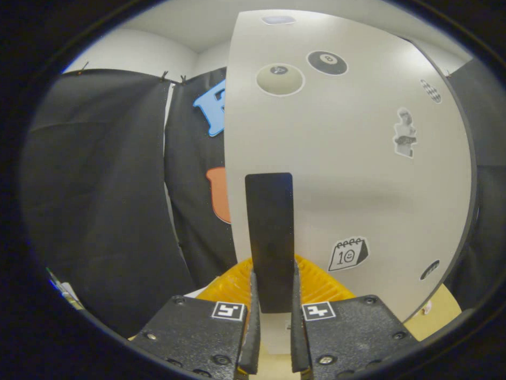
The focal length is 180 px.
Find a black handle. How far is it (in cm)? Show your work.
Pixel: (271, 235)
Endpoints: (250, 244), (293, 242)
Apparent size = √((293 - 250)² + (244 - 242)²) = 43 px
Real size ≈ 3.0 cm
Distance = focal length · real size / apparent size = 180 · 3.0 / 43 = 12.6 cm
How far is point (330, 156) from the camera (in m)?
0.138
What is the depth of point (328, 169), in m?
0.140
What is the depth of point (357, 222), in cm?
14.3
